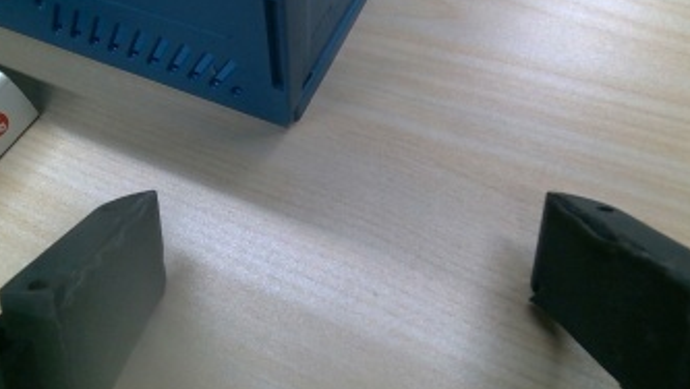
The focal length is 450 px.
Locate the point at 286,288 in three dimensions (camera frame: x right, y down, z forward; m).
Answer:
(-0.013, 0.021, 0.101)

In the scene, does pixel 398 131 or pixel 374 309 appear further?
pixel 398 131

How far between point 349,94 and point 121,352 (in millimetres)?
87

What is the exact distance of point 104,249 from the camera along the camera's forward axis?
65 millimetres

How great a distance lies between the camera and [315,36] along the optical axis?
0.371 feet

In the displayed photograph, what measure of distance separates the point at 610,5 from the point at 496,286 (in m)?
0.11

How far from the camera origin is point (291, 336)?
96 mm

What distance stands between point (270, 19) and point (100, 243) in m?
0.06

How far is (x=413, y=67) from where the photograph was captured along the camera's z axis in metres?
0.13

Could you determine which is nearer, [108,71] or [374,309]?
[374,309]

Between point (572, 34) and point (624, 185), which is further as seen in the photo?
point (572, 34)

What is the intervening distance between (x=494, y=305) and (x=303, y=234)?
0.04 meters

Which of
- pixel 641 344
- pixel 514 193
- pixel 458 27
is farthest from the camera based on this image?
pixel 458 27

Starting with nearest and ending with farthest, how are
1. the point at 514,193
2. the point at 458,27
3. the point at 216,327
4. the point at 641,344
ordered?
the point at 641,344, the point at 216,327, the point at 514,193, the point at 458,27

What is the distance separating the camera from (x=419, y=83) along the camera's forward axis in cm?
13.1

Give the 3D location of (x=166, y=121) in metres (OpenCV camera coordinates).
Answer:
(-0.049, -0.020, 0.119)

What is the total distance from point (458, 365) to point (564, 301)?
0.088ft

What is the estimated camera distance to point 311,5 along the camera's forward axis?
99 mm

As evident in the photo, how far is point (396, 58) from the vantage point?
0.13 meters

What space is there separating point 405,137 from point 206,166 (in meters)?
0.05

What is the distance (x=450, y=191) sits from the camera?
11.5 centimetres

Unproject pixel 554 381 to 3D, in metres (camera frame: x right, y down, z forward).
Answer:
(0.043, 0.038, 0.096)

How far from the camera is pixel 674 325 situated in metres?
0.06
